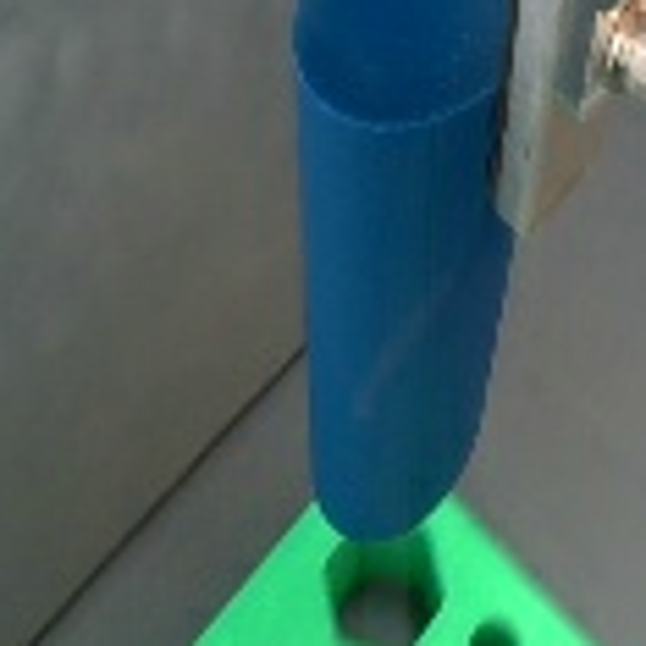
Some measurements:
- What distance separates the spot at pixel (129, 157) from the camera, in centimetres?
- 45cm
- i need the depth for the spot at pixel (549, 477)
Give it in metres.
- 0.45m
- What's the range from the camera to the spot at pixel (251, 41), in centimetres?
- 48cm
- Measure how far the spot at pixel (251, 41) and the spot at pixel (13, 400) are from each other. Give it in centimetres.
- 19cm
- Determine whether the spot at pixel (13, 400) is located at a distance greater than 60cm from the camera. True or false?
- false
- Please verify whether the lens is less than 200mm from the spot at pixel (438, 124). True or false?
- true
